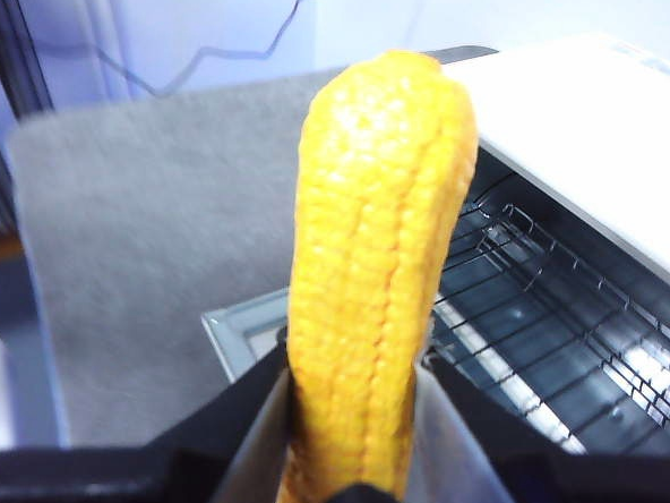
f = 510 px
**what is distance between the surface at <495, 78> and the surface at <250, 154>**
~14.3 inches

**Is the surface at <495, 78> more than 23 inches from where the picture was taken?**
nope

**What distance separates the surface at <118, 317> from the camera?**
~17.3 inches

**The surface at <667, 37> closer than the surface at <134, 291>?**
nope

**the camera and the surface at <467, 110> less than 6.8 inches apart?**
yep

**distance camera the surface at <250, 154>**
~25.2 inches

